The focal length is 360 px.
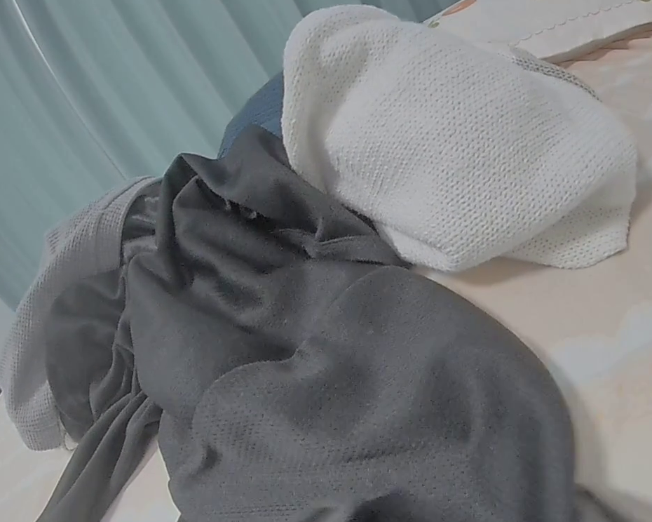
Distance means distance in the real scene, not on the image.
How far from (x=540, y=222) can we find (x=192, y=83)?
1.539 metres

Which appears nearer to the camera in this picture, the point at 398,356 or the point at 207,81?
the point at 398,356

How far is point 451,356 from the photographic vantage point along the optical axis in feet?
0.377

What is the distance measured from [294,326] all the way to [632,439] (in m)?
0.119

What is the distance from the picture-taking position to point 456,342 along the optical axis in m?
0.119

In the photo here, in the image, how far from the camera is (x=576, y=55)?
312mm

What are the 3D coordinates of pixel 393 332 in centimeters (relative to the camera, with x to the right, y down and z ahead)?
(2.5, 2.7, 13.6)

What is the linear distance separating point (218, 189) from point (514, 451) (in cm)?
17.0

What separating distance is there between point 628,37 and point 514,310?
1.381 feet

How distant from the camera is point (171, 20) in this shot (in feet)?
4.065

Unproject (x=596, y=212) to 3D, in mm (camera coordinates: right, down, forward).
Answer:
(93, -20, 104)

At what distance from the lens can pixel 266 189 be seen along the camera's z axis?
0.169m

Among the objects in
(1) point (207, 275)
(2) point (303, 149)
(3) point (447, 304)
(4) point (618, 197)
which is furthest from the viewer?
(1) point (207, 275)

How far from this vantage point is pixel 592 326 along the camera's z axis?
3.51 inches

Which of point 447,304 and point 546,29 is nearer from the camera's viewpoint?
point 447,304

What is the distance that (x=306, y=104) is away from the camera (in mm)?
145

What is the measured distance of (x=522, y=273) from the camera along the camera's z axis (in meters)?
0.126

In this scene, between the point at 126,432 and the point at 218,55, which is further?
the point at 218,55

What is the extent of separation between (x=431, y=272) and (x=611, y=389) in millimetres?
92

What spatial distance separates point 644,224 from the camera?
0.103m

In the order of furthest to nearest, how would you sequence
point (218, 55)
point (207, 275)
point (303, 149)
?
point (218, 55) → point (207, 275) → point (303, 149)

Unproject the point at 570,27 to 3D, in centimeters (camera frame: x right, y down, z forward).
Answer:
(24.2, -27.0, 30.4)

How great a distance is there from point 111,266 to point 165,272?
10.9 centimetres
